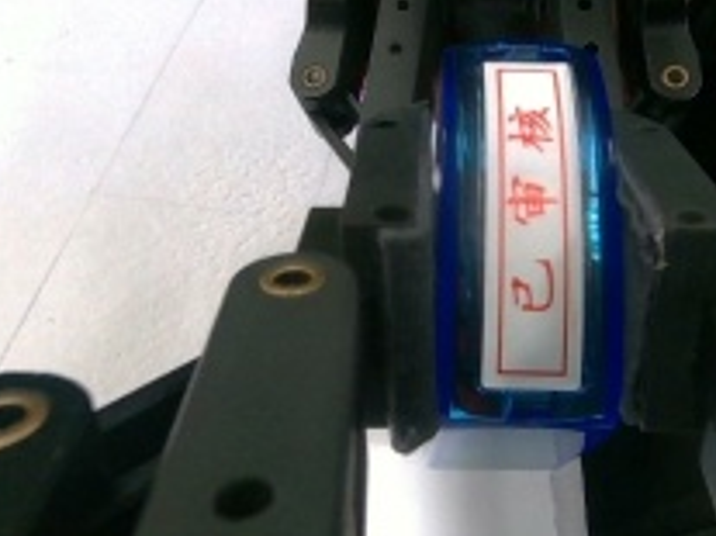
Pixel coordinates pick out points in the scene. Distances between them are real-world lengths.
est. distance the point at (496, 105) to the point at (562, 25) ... 2 inches
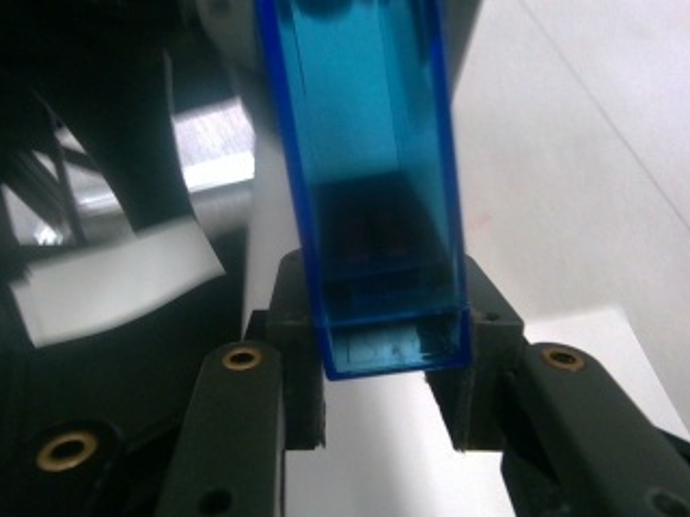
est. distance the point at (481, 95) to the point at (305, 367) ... 10 inches
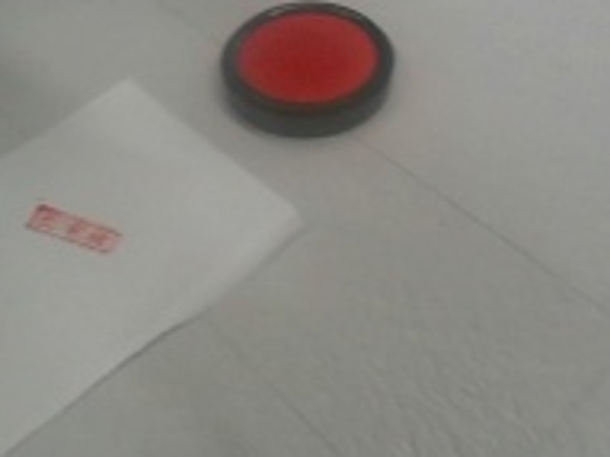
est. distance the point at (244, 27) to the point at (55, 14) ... 4 inches
